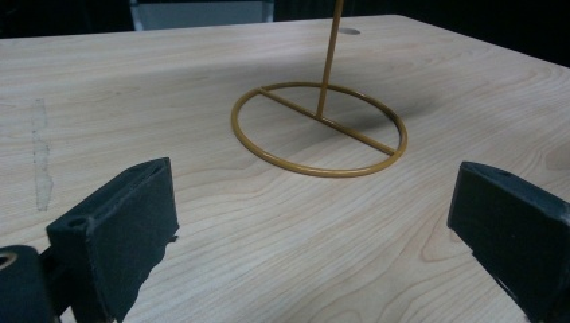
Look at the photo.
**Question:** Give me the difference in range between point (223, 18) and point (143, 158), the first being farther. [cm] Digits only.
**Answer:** 148.1

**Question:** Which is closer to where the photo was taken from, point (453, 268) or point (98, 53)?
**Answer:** point (453, 268)

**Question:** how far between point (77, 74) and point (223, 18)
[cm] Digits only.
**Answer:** 157.9

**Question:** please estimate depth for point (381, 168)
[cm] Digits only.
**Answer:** 22.3

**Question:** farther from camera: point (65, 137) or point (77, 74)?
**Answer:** point (77, 74)

